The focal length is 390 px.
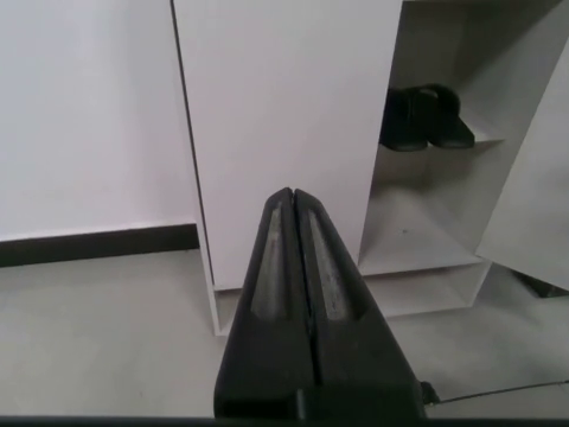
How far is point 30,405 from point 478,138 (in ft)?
2.18

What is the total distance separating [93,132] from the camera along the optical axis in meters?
0.55

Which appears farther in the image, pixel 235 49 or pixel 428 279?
pixel 428 279

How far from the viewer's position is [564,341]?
596mm

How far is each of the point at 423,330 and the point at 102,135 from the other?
56.6cm

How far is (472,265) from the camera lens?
59.2cm

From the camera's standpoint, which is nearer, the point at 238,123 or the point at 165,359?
the point at 238,123

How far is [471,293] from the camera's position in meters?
0.61

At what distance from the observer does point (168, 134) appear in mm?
574

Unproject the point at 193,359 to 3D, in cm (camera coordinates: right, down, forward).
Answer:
(-13.0, 21.0, 54.1)

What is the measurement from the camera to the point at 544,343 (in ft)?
1.94

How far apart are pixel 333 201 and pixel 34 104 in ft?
1.42

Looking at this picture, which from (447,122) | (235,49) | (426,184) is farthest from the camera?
(426,184)

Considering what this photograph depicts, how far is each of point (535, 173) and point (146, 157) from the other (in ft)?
1.72

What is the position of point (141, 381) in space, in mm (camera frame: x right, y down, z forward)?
(-195, 229, 511)

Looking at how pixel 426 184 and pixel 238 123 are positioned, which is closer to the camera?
pixel 238 123

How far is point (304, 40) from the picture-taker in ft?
1.17

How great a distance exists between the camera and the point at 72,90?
1.700 feet

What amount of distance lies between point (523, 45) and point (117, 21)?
490 millimetres

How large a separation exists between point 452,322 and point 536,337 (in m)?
0.12

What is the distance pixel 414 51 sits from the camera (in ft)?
1.96

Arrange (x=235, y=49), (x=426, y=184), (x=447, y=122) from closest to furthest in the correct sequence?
1. (x=235, y=49)
2. (x=447, y=122)
3. (x=426, y=184)

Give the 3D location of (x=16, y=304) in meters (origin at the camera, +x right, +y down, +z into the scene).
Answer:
(-0.444, 0.150, 0.607)
